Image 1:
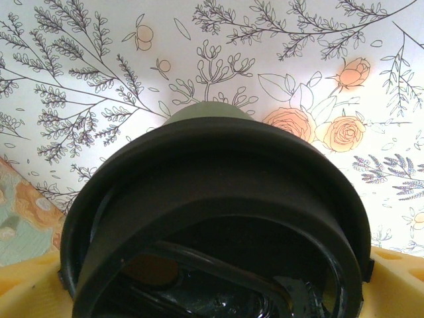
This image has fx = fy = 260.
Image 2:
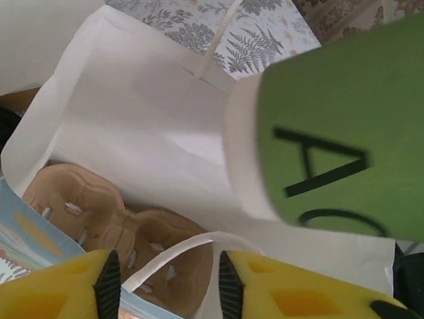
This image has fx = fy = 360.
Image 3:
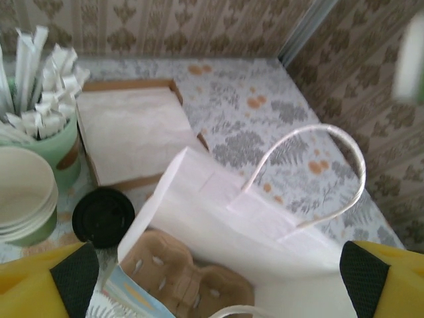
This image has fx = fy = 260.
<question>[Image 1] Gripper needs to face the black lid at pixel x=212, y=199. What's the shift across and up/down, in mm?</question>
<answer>2 left, then 39 up</answer>
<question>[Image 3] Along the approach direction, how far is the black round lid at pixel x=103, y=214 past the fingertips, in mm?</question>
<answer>258</answer>
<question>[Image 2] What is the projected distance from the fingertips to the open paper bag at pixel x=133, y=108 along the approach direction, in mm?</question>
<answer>176</answer>
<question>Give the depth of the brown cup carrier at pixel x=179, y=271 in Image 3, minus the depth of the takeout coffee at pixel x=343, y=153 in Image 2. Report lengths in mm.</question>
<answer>293</answer>
